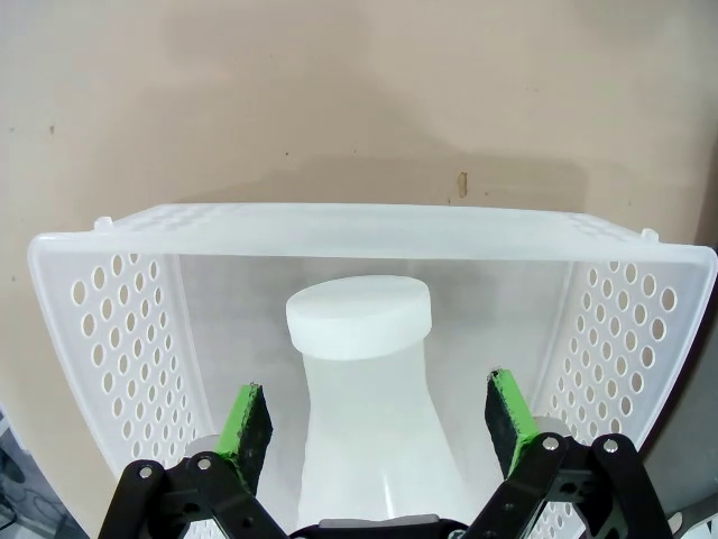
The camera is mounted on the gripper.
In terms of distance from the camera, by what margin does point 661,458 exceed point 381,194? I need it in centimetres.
around 7.6 cm
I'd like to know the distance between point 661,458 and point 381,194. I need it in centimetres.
around 29.9 cm
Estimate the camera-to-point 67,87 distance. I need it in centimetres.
around 13.2 cm
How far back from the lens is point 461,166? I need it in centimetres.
around 15.4 cm
